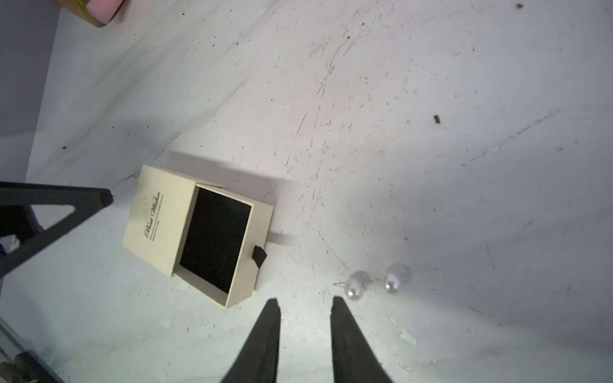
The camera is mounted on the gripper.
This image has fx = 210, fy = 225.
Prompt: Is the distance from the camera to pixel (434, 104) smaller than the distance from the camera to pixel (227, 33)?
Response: Yes

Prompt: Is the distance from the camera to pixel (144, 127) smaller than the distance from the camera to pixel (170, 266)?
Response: No

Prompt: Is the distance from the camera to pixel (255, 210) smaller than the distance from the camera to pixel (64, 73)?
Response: Yes

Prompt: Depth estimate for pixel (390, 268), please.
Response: 14.9 cm

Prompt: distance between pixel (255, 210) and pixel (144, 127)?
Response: 23.6 cm

